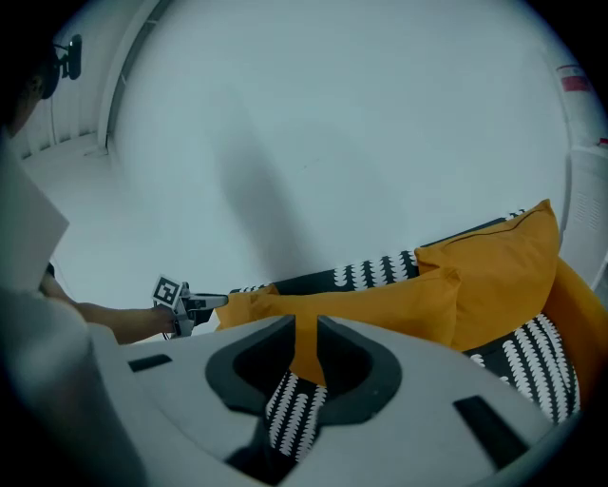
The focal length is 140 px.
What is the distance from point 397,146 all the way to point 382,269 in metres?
0.37

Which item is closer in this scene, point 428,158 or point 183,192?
point 428,158

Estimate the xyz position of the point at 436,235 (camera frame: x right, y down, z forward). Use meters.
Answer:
(0.429, -0.027, 0.372)

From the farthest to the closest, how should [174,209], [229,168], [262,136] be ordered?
[174,209], [229,168], [262,136]

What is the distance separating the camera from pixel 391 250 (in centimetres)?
44.7

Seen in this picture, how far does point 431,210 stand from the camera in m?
0.35

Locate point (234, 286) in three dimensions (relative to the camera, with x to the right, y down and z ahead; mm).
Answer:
(-442, 268, 818)

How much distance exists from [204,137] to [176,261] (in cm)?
104.9

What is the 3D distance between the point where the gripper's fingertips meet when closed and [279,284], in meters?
0.59

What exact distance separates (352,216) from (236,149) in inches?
18.41

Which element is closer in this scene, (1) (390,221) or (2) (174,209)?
(1) (390,221)

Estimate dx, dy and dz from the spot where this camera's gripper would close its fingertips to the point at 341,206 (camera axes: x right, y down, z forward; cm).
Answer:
(12.0, -16.8, 32.5)

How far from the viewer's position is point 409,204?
36.3cm

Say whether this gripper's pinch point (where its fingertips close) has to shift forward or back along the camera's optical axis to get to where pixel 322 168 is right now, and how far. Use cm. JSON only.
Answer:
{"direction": "forward", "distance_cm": 28.6}

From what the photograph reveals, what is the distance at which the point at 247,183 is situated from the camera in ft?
1.57

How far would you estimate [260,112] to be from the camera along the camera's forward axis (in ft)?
1.14

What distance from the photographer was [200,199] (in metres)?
0.58

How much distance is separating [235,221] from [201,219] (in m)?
0.24

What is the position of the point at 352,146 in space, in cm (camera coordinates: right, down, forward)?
(13.1, -26.6, 34.0)

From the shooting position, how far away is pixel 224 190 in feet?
1.71

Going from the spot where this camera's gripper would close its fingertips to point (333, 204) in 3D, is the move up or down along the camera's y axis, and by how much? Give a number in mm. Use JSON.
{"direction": "up", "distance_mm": 174}

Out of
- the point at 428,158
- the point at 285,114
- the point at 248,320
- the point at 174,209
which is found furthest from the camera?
the point at 174,209

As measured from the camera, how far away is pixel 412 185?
0.34m

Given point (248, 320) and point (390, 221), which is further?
point (248, 320)

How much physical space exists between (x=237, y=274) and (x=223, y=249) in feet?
0.52

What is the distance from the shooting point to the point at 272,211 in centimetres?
50.7

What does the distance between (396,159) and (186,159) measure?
83.5 cm
